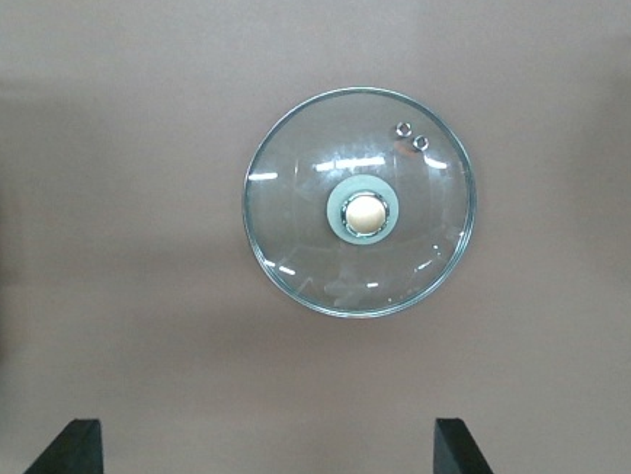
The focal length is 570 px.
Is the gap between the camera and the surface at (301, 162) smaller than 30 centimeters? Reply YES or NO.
NO
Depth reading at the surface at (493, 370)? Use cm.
About 63 centimeters from the camera.
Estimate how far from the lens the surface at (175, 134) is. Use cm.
The surface at (175, 134) sits about 57 centimeters away.
